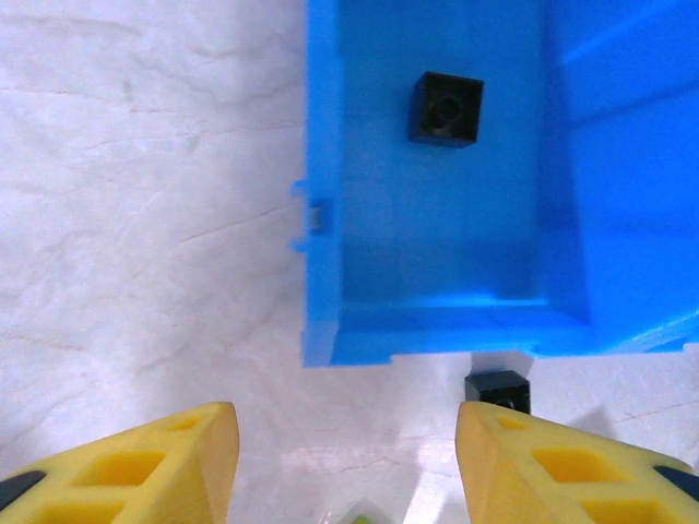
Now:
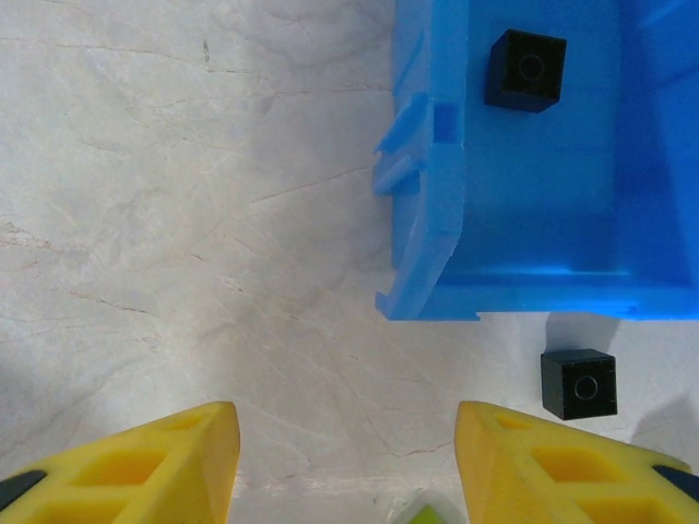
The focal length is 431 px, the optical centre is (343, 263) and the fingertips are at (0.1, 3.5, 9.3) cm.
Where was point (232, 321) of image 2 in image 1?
[168, 355]
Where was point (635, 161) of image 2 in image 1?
[554, 195]
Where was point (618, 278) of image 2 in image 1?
[534, 312]
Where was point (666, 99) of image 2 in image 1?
[579, 141]
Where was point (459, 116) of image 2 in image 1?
[334, 209]
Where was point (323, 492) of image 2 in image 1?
[262, 509]
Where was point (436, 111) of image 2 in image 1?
[311, 206]
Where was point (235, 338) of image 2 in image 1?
[172, 371]
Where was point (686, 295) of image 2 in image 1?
[589, 334]
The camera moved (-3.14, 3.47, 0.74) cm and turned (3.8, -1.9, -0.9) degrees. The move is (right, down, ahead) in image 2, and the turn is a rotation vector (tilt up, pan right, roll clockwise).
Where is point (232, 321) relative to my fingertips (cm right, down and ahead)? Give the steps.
In image 1: (168, 355)
Lens distortion: small
With the camera's turn undone = (168, 355) rotated by (-3.8, 1.9, 0.9) degrees = (180, 381)
Parallax in y = 381 - 321 = 60 px
Pixels from centre = 381 - 263 = 118 px
Depth = (focal length * move down - pixels from centre * move ahead) / parallax = (431 * 3.47 - 118 * 0.74) / 60 = (1495.57 - 87.32) / 60 = 1408.25 / 60 = 23.5 cm
Right of the camera = (x - centre x) * depth / focal length = (232 - 343) * 23.5 / 431 = -6.1 cm
Down from the camera = (y - centre y) * depth / focal length = (321 - 263) * 23.5 / 431 = 3.2 cm
From the fingertips = (right, down, depth) - fingertips = (-6.1, 3.2, 23.5) - (0.1, 3.5, 9.3) = (-6.2, -0.3, 14.2) cm
Would the fingertips close on that exact spot? no
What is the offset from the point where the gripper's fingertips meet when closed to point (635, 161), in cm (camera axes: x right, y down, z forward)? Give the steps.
In image 1: (554, 195)
Lens distortion: small
With the camera's turn undone = (554, 195) rotated by (-3.8, 1.9, 0.9) degrees = (571, 227)
Parallax in y = 227 - 161 = 66 px
Pixels from centre = 227 - 263 = -36 px
Depth = (focal length * move down - pixels from centre * move ahead) / parallax = (431 * 3.47 - (-36) * 0.74) / 66 = (1495.57 - (-26.64)) / 66 = 1522.21 / 66 = 23.1 cm
Right of the camera ~ 15.9 cm
Down from the camera ~ -5.6 cm
From the fingertips = (right, down, depth) - fingertips = (15.9, -5.6, 23.1) - (0.1, 3.5, 9.3) = (15.8, -9.1, 13.8) cm
Would the fingertips close on that exact spot? no
